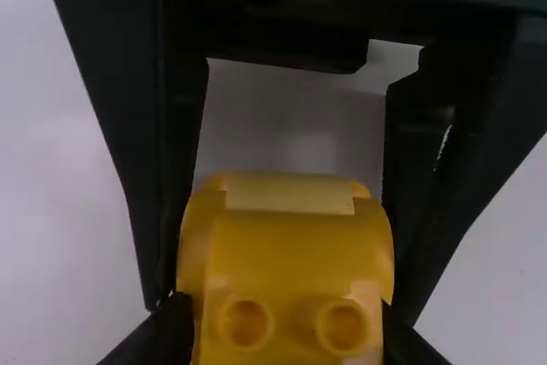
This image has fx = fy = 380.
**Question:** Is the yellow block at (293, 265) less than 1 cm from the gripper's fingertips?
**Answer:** no

